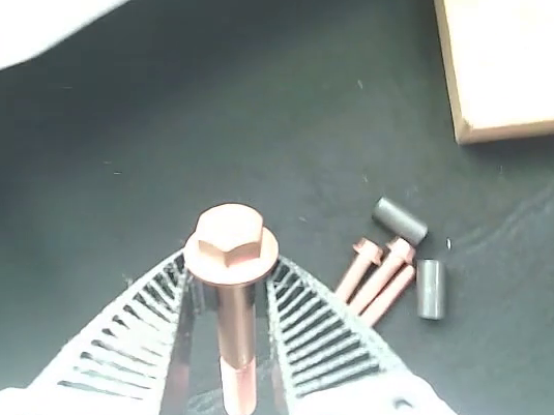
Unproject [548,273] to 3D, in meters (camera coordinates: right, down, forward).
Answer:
(0.169, 0.041, 0.299)

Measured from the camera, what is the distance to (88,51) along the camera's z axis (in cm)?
35.1

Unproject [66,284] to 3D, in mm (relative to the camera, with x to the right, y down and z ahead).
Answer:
(-141, 51, 318)

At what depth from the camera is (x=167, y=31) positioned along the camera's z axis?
0.349 m

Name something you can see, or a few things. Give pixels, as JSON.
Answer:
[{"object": "bolt", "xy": [236, 344]}]

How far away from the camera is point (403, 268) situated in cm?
30.6

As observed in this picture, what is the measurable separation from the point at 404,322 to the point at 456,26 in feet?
0.676

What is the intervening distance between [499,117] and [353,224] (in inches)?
4.74

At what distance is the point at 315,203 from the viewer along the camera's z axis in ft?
1.041

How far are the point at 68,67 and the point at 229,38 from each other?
0.405 feet

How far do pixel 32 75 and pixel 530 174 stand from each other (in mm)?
362

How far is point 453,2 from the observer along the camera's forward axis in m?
0.331

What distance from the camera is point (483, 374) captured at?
29.1cm

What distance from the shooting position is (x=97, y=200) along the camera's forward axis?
1.075ft

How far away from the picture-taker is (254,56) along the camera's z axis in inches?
13.37
